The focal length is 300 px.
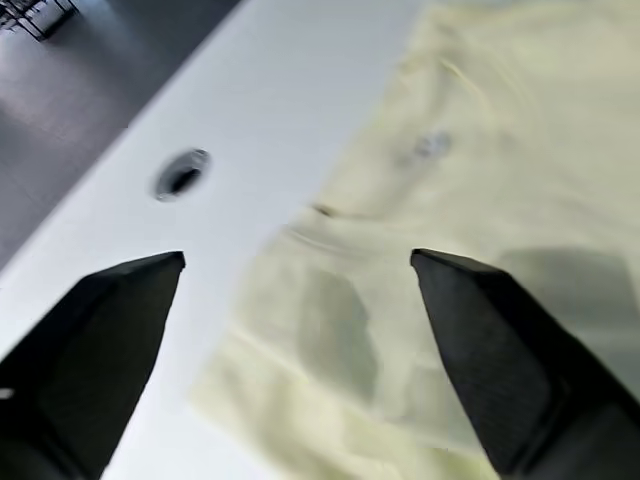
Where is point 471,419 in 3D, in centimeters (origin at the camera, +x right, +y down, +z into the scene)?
(3.5, 3.8, 6.9)

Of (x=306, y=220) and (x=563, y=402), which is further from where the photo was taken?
(x=306, y=220)

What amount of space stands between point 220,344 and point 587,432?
19.0cm

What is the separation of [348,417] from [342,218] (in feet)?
0.40

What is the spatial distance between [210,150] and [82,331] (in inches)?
12.12

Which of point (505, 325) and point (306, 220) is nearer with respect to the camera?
point (505, 325)

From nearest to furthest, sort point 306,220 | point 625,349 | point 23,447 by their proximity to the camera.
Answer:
point 23,447, point 625,349, point 306,220

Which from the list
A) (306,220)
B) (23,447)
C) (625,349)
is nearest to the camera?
(23,447)

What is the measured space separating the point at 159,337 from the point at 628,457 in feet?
0.32

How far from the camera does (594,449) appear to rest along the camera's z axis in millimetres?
43

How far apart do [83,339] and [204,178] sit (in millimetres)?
278

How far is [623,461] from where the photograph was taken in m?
0.04

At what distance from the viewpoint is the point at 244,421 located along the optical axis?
16.9 cm

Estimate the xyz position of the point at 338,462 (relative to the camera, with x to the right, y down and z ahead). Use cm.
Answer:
(0.9, 9.8, 14.3)

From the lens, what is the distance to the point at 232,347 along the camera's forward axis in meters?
0.20

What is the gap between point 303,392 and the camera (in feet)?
0.54

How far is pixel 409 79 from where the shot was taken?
0.844 feet

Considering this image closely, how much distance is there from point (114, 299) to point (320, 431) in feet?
0.42

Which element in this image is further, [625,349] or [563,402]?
[625,349]

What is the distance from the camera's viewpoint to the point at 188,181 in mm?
314

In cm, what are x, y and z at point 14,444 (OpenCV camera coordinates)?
(-4.5, 2.8, 4.3)

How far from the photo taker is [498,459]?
0.06 metres

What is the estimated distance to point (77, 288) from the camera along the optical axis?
0.215ft
